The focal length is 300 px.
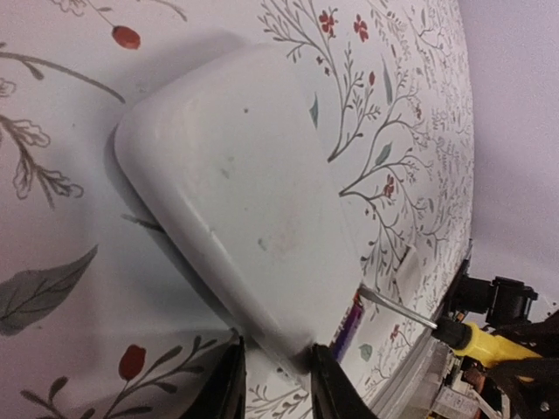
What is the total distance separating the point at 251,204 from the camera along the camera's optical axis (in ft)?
0.238

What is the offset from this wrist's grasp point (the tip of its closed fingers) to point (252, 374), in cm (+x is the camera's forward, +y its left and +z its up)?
(0.8, 1.0, -1.3)

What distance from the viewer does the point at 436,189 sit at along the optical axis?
10.72 inches

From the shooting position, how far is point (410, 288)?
23.6cm

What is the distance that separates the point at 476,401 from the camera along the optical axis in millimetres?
584

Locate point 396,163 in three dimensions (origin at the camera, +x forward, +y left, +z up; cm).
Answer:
(18.2, -7.7, 2.7)

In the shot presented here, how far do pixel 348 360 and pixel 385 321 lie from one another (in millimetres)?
54

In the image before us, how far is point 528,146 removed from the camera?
482 millimetres

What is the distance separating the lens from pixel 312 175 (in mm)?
90

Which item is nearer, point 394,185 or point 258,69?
point 258,69

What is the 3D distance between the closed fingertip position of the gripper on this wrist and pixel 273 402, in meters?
0.041

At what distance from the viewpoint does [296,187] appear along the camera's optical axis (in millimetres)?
85

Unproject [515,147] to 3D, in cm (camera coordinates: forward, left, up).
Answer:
(50.2, -52.3, 12.7)

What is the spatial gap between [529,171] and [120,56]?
735 mm

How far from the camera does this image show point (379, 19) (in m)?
0.158

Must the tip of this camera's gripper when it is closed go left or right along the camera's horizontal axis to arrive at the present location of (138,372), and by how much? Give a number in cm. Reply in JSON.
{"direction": "left", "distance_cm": 3.9}

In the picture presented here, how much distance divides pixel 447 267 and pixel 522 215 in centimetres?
34.8

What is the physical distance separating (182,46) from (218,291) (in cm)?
6.7

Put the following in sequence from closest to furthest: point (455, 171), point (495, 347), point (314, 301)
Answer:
point (314, 301)
point (495, 347)
point (455, 171)

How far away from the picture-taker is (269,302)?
7.8 cm

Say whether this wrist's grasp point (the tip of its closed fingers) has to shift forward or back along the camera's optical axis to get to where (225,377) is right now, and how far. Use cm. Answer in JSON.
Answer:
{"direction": "back", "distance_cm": 2.2}

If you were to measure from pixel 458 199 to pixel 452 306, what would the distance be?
208 millimetres

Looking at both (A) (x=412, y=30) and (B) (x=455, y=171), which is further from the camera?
(B) (x=455, y=171)

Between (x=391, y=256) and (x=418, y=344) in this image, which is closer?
(x=391, y=256)

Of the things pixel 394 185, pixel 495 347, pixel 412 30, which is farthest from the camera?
pixel 412 30

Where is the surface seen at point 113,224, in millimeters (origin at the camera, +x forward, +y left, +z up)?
(63, 39, -4)

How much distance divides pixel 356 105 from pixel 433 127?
0.535 ft
